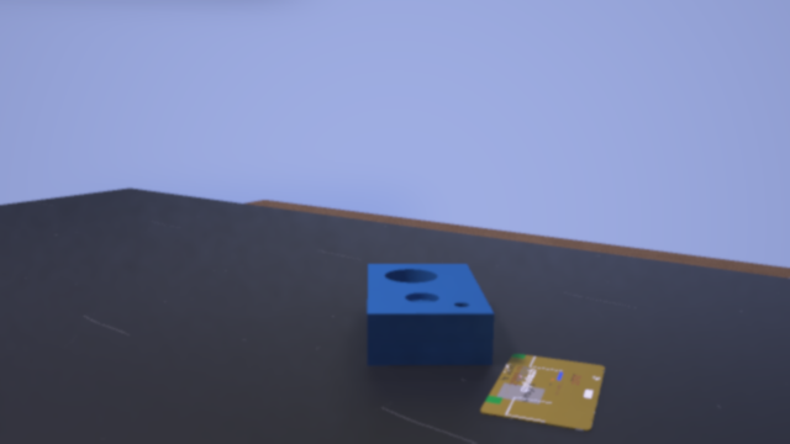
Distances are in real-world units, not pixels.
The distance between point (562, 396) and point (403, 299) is 4.5in.
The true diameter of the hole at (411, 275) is 1.4in.
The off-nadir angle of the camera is 79 degrees.
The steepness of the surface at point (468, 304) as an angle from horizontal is 4 degrees.
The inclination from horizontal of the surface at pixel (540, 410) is 0 degrees.
